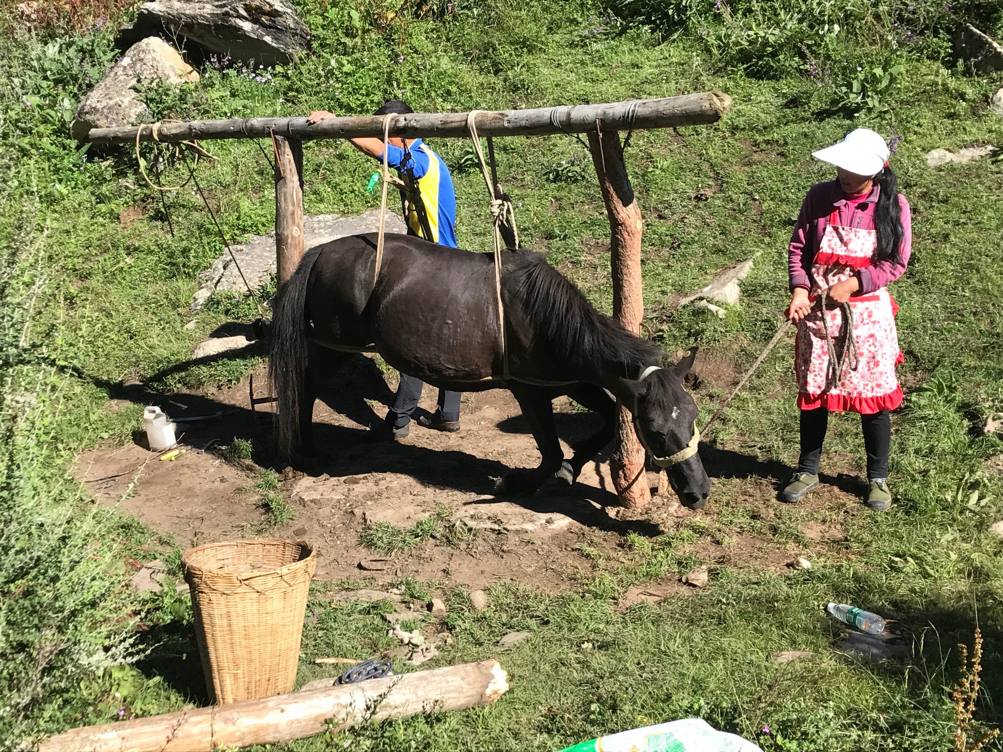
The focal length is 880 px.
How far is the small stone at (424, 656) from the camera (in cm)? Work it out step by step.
Edges: (407, 662), (435, 648)
Actual size: about 14.7 cm
Apparent size = sqrt((435 - 407)^2 + (662 - 648)^2) = 31 px
Distance from the camera = focal length * actual size / apparent size = 880 * 14.7 / 31 = 417.3 cm
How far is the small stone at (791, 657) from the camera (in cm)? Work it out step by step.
Edges: (769, 659), (812, 653)
Actual size: about 19.0 cm
Apparent size = sqrt((812 - 769)^2 + (659 - 653)^2) = 43 px
Distance from the camera = focal length * actual size / apparent size = 880 * 19.0 / 43 = 388.8 cm
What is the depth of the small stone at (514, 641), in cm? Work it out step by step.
Edges: (497, 646), (529, 632)
Actual size: about 16.6 cm
Apparent size = sqrt((529 - 497)^2 + (646 - 632)^2) = 35 px
Distance from the camera = focal length * actual size / apparent size = 880 * 16.6 / 35 = 417.4 cm
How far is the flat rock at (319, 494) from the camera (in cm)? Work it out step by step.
Edges: (293, 492), (347, 493)
Actual size: about 37.2 cm
Apparent size = sqrt((347 - 293)^2 + (493 - 492)^2) = 54 px
Distance from the camera = focal length * actual size / apparent size = 880 * 37.2 / 54 = 606.2 cm
